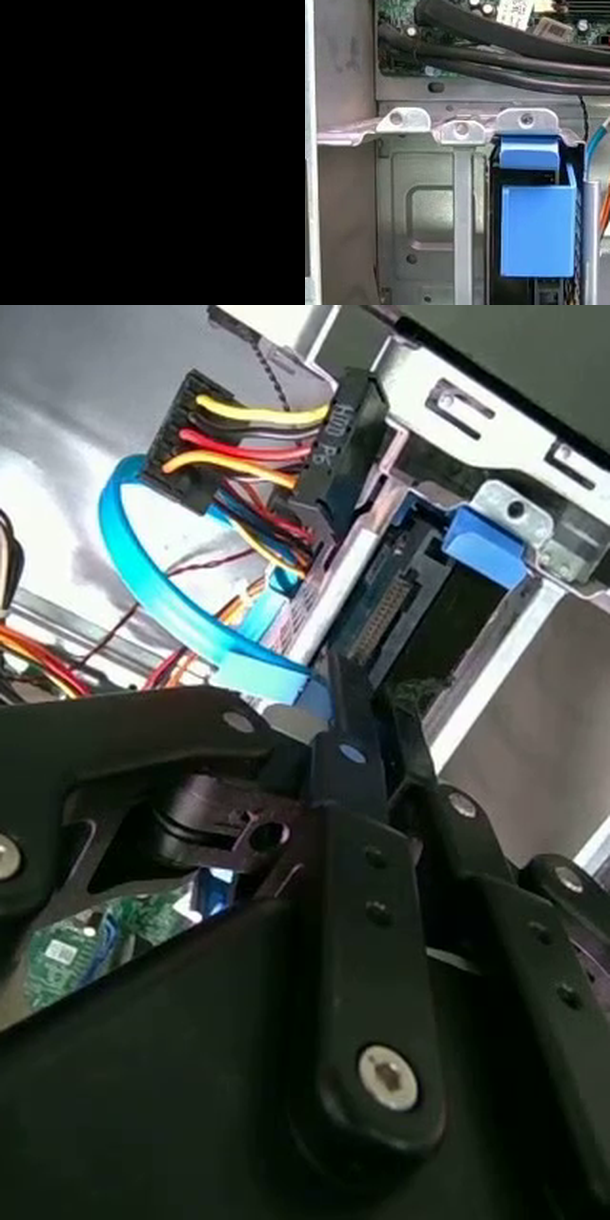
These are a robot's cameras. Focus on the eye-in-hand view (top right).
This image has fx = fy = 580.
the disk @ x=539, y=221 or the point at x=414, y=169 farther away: point at x=414, y=169
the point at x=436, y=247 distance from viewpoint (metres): 0.325
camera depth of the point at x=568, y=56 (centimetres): 22.4
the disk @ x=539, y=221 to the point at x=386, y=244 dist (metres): 0.180
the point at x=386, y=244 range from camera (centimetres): 32.7
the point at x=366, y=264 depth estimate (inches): 11.8
